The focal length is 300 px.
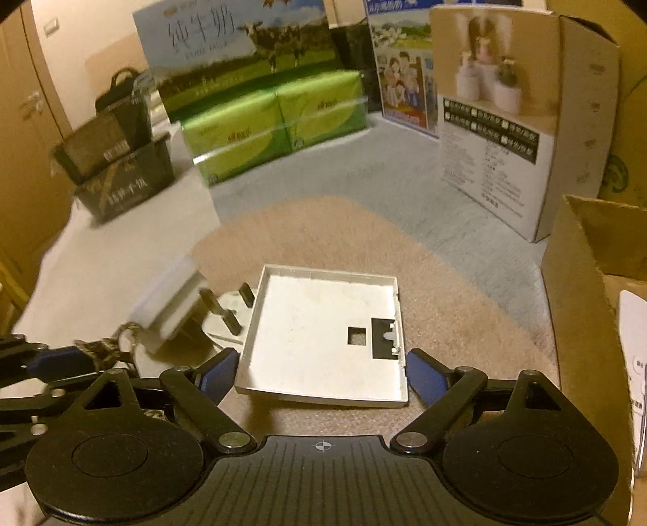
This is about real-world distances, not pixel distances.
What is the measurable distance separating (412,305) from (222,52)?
1.330 feet

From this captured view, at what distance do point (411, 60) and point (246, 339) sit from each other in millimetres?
393

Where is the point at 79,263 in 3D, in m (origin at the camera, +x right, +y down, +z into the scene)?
(-0.354, -0.025, 0.335)

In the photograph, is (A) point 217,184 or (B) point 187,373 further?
(A) point 217,184

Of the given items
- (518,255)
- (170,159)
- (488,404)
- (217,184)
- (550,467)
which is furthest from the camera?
(170,159)

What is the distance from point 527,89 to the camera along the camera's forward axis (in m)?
0.135

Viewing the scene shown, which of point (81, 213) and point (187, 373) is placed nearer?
point (187, 373)

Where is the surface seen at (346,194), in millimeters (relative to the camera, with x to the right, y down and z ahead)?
(24, -85, 293)

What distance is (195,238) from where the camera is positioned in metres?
0.296

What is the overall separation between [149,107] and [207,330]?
1.369 feet

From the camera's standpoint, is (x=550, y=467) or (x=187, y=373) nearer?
(x=550, y=467)

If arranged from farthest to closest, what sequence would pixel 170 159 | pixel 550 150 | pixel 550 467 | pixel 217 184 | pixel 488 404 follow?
pixel 170 159 > pixel 217 184 > pixel 550 150 > pixel 488 404 > pixel 550 467

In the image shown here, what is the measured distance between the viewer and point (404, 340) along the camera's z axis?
171 mm

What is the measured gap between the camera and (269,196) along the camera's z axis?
1.054 ft

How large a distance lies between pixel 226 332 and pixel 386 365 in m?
0.095

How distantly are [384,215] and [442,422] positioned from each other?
0.707 ft

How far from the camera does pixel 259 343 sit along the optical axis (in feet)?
0.521

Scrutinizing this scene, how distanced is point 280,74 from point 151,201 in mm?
275

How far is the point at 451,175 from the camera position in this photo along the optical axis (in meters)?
0.267

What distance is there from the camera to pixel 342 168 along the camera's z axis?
13.15 inches

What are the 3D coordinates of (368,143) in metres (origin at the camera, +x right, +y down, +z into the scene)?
(0.063, -0.185, 0.376)

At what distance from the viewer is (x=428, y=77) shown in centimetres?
30.4

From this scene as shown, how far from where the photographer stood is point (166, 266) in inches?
10.70
